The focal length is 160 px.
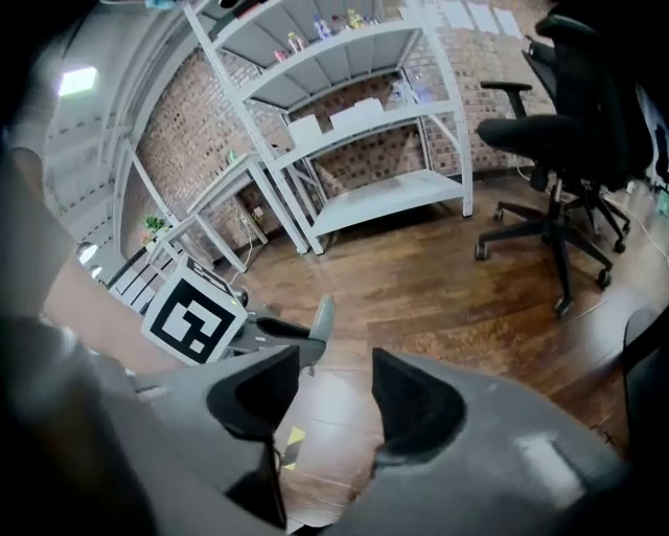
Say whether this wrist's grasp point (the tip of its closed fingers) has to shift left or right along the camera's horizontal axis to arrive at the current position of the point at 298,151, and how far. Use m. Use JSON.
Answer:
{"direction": "left", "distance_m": 0.176}

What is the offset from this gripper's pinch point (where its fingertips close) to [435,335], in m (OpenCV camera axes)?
(0.305, 0.149, 0.303)

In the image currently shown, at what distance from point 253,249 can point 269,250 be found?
462mm

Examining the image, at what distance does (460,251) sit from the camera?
1.938 ft

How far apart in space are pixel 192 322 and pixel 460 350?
55.3 cm

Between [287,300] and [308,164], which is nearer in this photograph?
[287,300]

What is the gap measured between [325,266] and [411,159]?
111.1 centimetres

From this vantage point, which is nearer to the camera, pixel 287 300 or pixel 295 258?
pixel 287 300

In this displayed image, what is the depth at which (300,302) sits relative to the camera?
0.768 m

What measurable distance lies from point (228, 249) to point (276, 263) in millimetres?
493

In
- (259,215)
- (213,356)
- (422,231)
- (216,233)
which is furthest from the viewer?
(259,215)

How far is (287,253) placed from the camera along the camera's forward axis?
127.4cm

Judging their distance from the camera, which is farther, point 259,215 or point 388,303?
point 259,215

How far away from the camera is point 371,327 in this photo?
52.5 cm

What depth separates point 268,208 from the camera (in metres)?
1.511

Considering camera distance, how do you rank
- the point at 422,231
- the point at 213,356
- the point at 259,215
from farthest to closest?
the point at 259,215 > the point at 422,231 > the point at 213,356

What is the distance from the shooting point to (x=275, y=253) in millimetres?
1387

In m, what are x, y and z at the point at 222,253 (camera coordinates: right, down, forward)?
(-1.673, -0.213, 2.010)

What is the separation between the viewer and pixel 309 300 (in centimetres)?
74.8

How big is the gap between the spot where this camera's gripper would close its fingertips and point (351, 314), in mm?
510

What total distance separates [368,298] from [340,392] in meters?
0.350

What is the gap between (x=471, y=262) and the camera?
0.526 meters

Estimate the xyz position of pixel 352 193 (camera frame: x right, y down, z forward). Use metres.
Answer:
(0.134, -0.618, 1.220)

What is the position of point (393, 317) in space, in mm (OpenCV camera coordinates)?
(198, 171, 516)

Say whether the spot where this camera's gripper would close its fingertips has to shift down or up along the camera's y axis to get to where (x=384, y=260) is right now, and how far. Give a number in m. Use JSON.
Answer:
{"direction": "up", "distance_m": 0.093}

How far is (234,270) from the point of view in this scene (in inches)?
61.37

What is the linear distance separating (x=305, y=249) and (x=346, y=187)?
2.208 feet
